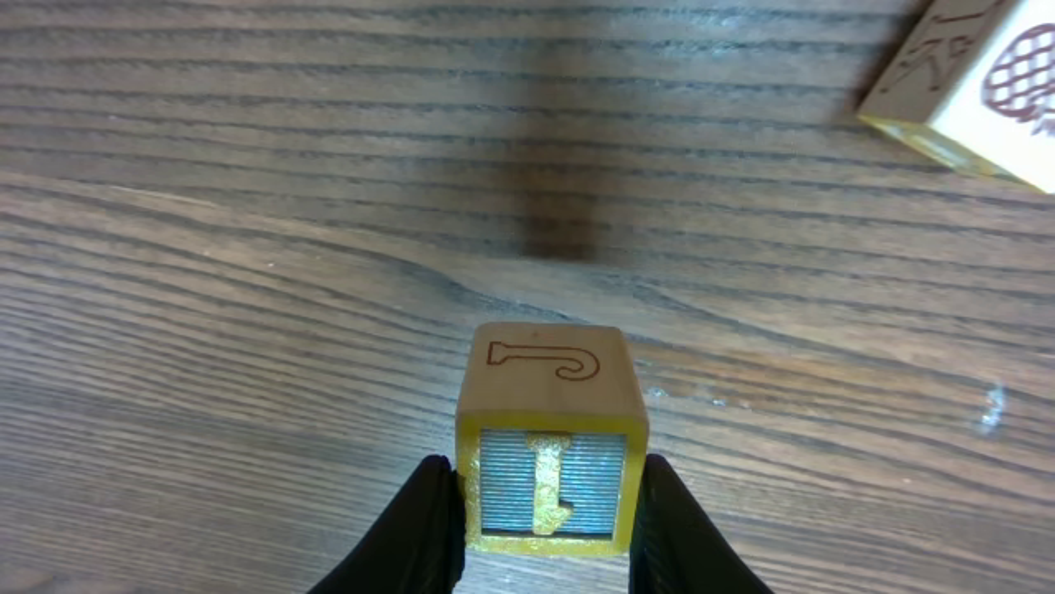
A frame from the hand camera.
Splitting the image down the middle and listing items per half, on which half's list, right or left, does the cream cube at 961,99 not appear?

left

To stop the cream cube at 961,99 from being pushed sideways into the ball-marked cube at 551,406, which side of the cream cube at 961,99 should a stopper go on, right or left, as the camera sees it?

left

